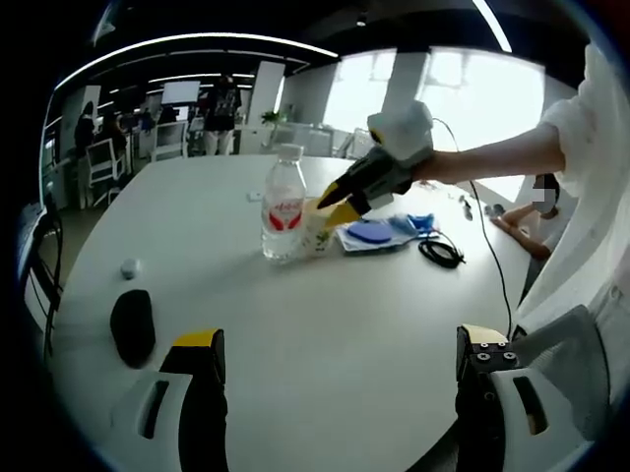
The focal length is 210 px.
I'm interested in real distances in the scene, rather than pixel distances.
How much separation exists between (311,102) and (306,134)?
3479 mm

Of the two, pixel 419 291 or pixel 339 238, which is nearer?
pixel 419 291

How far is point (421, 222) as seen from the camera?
0.529 m

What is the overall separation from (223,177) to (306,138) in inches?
66.18

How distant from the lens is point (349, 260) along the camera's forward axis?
0.364 meters

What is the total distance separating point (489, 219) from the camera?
3.194 ft

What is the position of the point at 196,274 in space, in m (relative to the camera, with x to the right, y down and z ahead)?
(-0.198, 0.047, 0.250)

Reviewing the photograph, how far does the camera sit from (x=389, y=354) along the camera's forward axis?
0.219 metres

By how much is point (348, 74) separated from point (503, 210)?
4053mm

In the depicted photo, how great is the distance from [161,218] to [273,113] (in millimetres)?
3503

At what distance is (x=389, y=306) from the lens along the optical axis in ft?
0.945

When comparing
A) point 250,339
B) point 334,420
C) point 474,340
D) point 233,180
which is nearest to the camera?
point 474,340

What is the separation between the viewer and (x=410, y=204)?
749mm

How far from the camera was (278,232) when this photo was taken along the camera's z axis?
10.93 inches

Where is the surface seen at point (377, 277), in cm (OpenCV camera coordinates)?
(7.1, 5.9, 33.8)

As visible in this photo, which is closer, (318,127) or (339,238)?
(339,238)

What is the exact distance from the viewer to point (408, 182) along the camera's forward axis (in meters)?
0.260
